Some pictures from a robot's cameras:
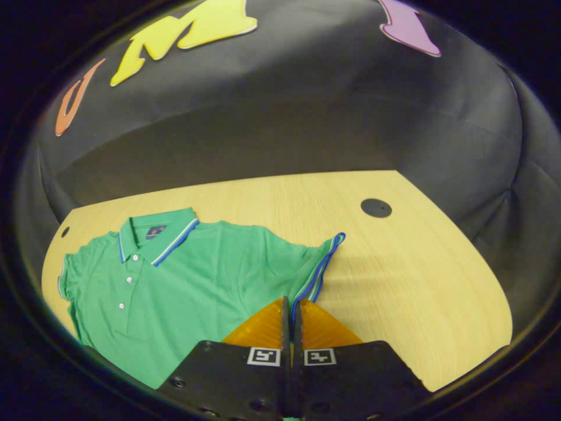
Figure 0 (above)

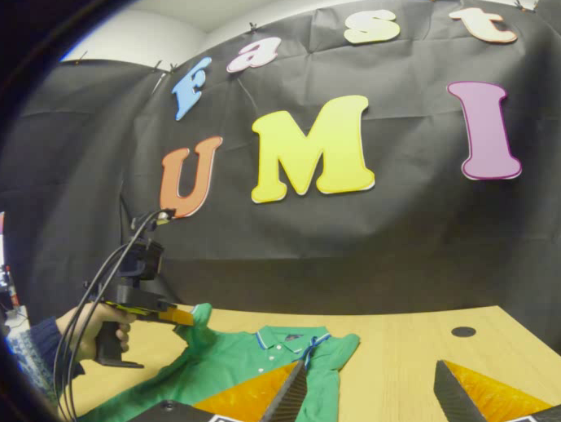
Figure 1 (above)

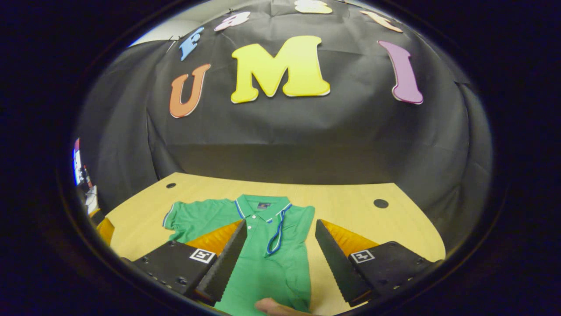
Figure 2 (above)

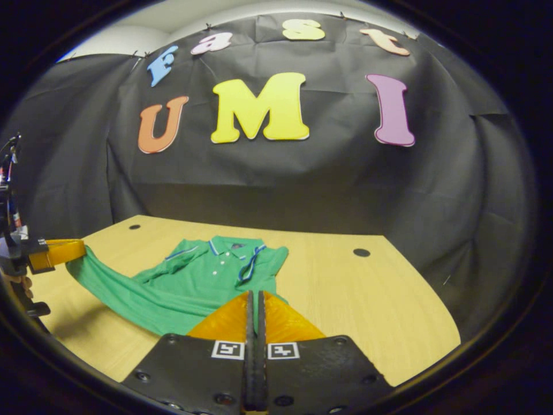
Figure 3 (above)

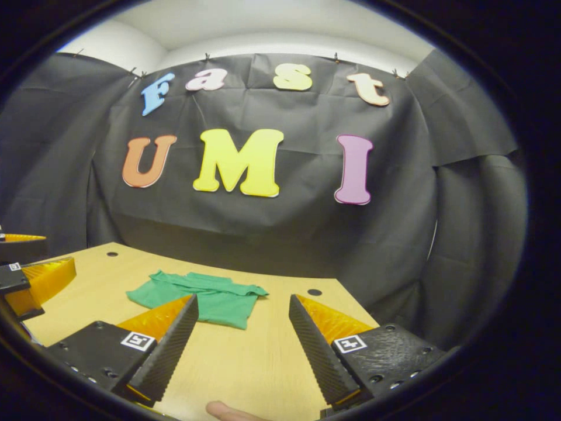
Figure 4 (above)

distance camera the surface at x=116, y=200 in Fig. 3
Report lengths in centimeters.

72.0 centimetres

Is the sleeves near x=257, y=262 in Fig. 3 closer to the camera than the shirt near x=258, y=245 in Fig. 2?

Nope

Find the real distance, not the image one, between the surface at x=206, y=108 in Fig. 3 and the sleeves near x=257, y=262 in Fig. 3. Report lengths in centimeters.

67.3 centimetres

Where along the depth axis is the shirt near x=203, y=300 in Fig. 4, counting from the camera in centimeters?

44.3 centimetres

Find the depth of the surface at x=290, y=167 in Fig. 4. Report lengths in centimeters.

71.8 centimetres

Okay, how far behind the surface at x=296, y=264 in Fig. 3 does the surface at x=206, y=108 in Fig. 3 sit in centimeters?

15.5 centimetres

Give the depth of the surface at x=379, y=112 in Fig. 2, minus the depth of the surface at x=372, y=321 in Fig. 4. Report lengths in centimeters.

-8.0 centimetres

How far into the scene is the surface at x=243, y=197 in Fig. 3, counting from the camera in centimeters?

63.9 centimetres

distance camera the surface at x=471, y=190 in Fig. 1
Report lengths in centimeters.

47.3 centimetres

